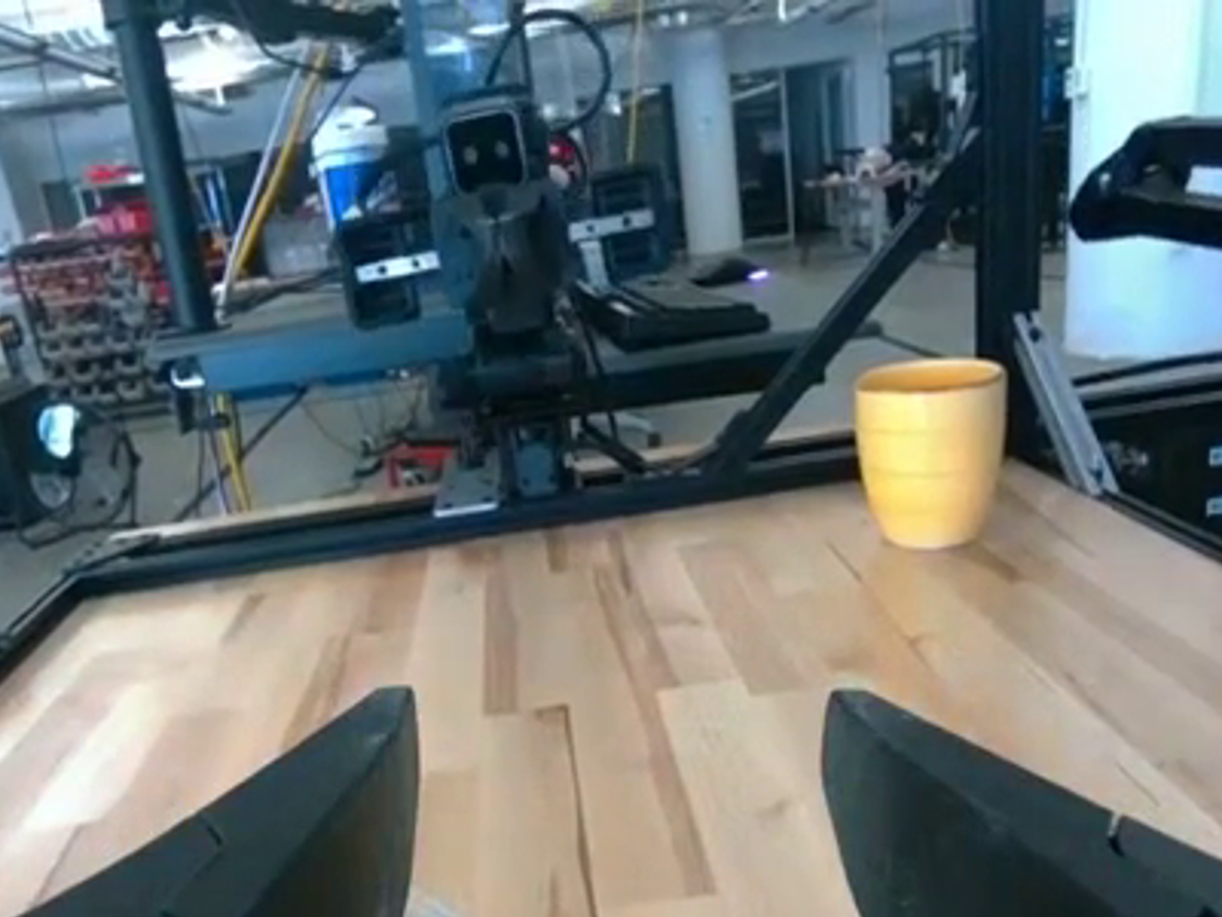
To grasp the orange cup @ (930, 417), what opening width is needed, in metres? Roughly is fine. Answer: It measures about 0.08 metres.
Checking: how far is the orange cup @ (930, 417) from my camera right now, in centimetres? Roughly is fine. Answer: The depth is 59 centimetres.
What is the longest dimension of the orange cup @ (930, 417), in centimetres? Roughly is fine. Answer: Around 12 centimetres long.
